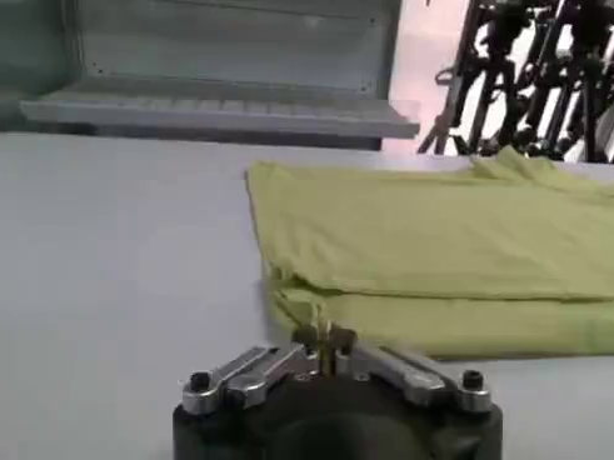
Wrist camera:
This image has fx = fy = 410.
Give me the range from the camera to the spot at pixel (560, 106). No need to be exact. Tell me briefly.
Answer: I'd say 47 inches.
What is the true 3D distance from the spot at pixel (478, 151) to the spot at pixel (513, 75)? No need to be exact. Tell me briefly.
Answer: Just about 8 inches.
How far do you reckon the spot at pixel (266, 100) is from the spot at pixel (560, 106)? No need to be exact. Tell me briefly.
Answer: Straight line: 33 inches.
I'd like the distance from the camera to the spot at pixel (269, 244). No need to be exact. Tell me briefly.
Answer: I'd say 12 inches.
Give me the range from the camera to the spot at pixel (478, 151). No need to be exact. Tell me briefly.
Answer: Somewhere near 46 inches.
